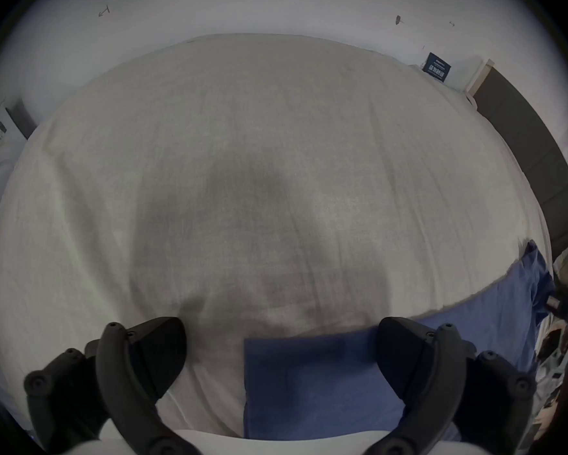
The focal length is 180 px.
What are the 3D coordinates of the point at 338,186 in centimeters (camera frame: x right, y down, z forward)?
(3.6, -2.8, 11.7)

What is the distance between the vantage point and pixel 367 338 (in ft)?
0.271

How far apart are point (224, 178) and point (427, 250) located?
15.0cm

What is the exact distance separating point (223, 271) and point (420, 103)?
38.7 centimetres

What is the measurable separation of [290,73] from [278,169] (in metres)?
0.174

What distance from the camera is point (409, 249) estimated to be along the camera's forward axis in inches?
4.22

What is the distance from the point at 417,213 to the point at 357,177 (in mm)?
57

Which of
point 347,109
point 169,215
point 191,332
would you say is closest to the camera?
point 191,332

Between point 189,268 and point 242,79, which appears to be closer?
point 189,268

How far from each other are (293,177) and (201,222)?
6.3 cm

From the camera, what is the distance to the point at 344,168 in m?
0.124

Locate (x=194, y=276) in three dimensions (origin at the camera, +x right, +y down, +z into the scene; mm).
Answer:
(-46, 25, 86)

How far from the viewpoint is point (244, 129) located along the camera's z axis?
0.128 meters

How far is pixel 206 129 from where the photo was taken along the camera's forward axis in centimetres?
12.5

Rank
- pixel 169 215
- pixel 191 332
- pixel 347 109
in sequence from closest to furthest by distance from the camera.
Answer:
pixel 191 332 → pixel 169 215 → pixel 347 109

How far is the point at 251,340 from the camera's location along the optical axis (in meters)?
0.078

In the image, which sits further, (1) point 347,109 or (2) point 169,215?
(1) point 347,109

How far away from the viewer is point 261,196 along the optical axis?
10.7cm

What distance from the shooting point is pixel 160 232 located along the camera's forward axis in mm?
91

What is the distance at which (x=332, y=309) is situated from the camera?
88mm

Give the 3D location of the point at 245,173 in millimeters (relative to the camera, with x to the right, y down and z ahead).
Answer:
(-24, -35, 112)

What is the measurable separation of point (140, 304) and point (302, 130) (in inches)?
6.40
